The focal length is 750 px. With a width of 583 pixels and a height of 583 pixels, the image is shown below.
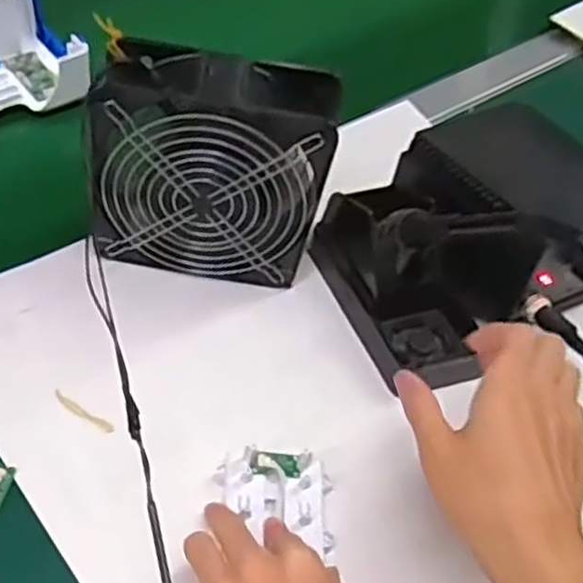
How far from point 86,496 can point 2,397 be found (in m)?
0.090

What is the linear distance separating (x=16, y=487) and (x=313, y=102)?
299mm

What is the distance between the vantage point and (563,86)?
82.4cm

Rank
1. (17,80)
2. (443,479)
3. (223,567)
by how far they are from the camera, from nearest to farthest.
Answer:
(223,567) < (443,479) < (17,80)

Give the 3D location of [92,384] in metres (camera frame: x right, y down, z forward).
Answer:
(-0.131, 0.061, 0.474)

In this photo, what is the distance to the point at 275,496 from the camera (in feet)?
1.445

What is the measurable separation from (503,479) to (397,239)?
7.68 inches

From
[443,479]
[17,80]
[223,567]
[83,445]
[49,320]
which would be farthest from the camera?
[17,80]

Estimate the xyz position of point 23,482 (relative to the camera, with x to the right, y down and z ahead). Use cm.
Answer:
(-16.2, 11.5, 42.2)

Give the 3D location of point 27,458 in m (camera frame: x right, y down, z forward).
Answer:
(-0.163, 0.103, 0.433)

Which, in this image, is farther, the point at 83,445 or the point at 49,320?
the point at 49,320

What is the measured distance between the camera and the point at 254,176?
1.598 ft

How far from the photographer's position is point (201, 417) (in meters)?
0.538

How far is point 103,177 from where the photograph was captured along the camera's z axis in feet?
1.616

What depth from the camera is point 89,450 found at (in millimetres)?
444

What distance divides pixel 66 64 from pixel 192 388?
30.3cm

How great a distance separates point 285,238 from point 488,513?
0.232 metres

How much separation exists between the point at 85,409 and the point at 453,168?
1.013 ft

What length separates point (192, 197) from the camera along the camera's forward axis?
19.66 inches

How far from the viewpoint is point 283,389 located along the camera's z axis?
1.784 ft

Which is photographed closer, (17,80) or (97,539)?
(97,539)

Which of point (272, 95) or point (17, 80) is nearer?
point (272, 95)

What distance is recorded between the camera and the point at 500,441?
392 mm
